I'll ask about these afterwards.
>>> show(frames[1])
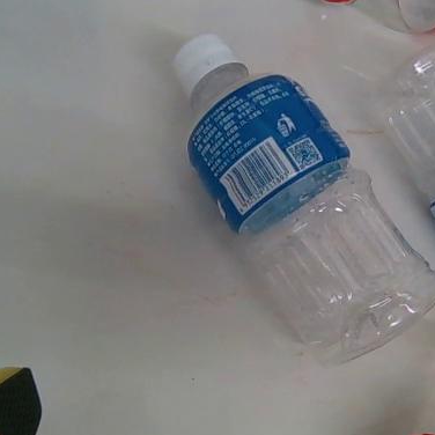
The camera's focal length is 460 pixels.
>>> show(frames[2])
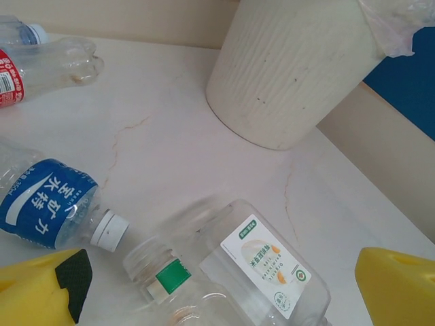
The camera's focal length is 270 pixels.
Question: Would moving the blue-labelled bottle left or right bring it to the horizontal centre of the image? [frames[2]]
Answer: right

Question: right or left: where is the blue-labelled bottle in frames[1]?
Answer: right

